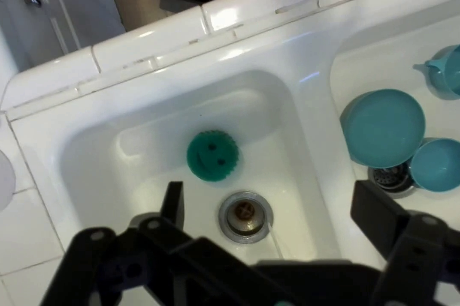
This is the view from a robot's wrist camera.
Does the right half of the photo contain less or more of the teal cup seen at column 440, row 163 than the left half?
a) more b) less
a
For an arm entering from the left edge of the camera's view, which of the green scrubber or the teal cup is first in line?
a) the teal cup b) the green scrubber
b
